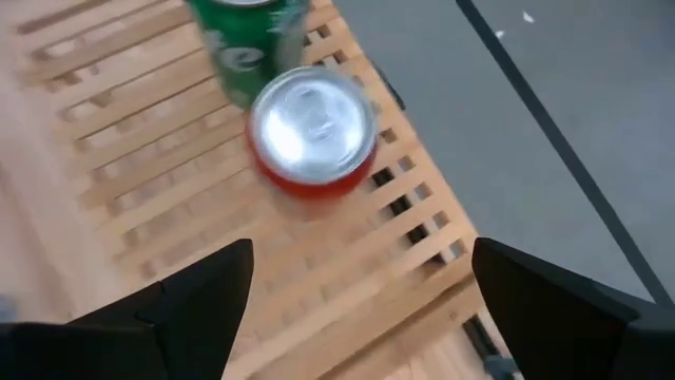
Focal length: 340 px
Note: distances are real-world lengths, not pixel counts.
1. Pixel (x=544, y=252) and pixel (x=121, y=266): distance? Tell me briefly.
Close to 1.459 metres.
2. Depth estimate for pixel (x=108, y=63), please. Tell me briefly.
Estimated at 0.273 metres.
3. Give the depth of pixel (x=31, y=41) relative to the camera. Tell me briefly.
The depth is 0.267 metres.
